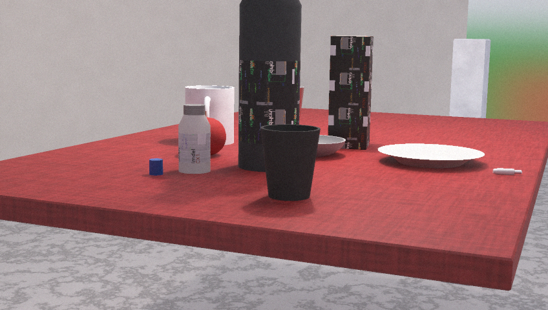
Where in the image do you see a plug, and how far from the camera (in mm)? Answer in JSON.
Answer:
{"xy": [506, 171], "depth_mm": 1029}

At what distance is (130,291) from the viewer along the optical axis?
7.788ft

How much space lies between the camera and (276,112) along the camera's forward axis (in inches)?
39.90

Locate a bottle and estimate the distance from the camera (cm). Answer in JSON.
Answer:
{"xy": [194, 141], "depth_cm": 99.6}

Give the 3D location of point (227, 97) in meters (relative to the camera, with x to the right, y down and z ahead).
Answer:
(-0.080, -0.099, 1.262)

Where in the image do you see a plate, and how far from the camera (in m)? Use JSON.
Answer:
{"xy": [430, 154], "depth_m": 1.171}

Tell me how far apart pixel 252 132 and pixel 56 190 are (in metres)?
0.283

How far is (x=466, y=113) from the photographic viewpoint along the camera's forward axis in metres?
2.398

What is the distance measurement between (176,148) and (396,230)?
579 mm

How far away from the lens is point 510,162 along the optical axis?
3.740 feet

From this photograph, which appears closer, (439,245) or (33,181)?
(439,245)

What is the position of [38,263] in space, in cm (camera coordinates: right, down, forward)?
(-85.6, 39.4, 265.1)

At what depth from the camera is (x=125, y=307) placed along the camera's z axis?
223.8cm

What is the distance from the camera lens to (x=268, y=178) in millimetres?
857

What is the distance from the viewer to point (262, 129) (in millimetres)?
848

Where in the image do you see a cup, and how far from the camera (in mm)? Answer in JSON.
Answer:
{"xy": [289, 159], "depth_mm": 834}

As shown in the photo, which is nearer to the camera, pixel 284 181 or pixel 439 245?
pixel 439 245

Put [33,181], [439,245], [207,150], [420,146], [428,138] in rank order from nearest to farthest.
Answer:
[439,245] → [33,181] → [207,150] → [420,146] → [428,138]

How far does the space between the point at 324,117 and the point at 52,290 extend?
117.8cm

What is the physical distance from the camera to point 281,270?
2.607 metres

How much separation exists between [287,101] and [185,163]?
16.6 centimetres
